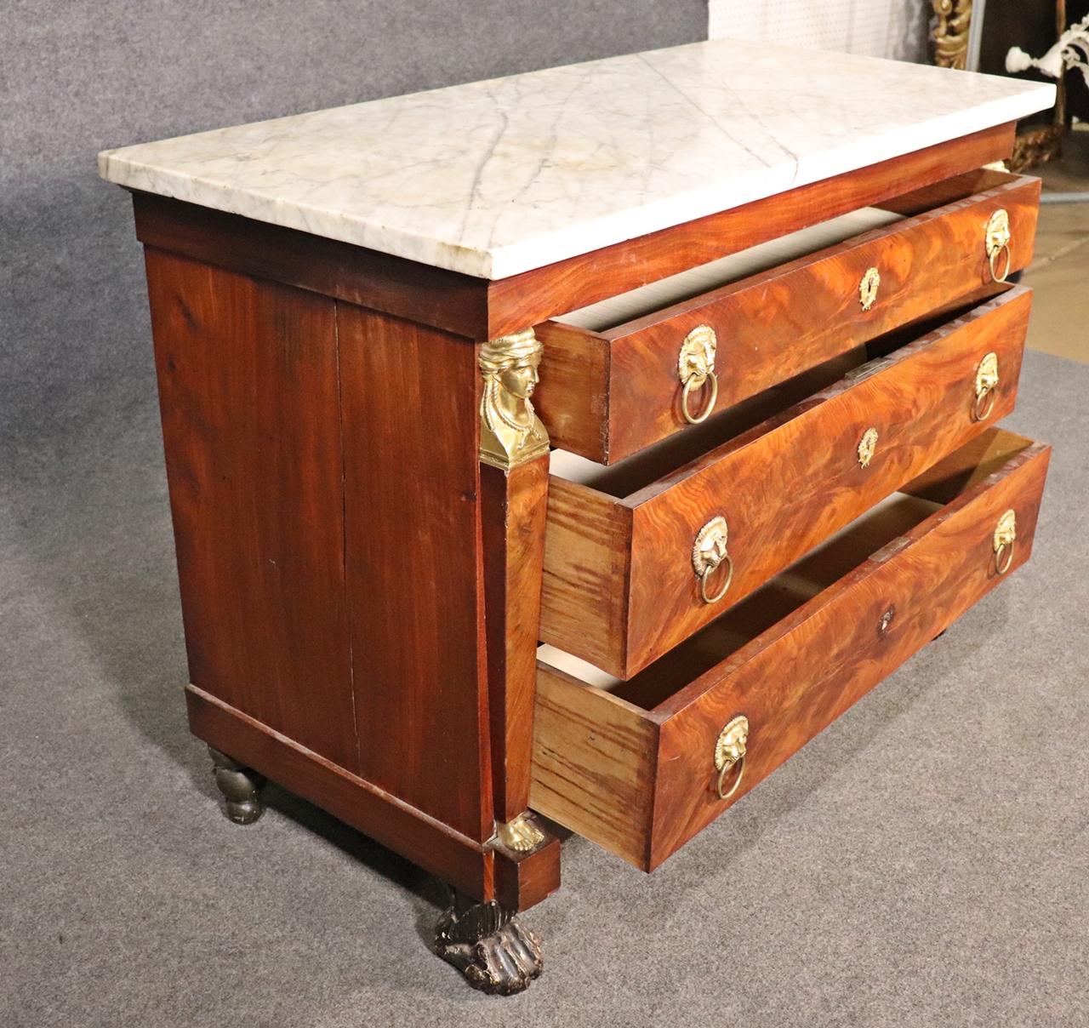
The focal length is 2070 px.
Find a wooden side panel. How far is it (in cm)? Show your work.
Location: (416, 565)
Edge pixels: (399, 322), (438, 818)
Size in the image = √((438 − 399)² + (818 − 322)²) = 498 px
Physical size ≈ 59.4 cm
Depth = focal length × physical size / size in the image = 2070 × 59.4 / 498 = 246.9 cm
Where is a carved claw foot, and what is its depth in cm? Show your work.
Location: (488, 946)
Edge pixels: (443, 914), (533, 979)
Size in the image = √((533 − 443)² + (979 − 914)²) = 111 px
Physical size ≈ 13.8 cm
Depth = focal length × physical size / size in the image = 2070 × 13.8 / 111 = 257.4 cm
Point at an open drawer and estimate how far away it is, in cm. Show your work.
Location: (778, 660)
Edge pixels: (552, 817), (1049, 455)
Size in the image = √((1049 − 552)² + (817 − 455)²) = 615 px
Physical size ≈ 82.0 cm
Depth = focal length × physical size / size in the image = 2070 × 82.0 / 615 = 276.0 cm
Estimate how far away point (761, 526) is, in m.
2.622
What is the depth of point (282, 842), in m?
2.854
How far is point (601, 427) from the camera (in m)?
2.345
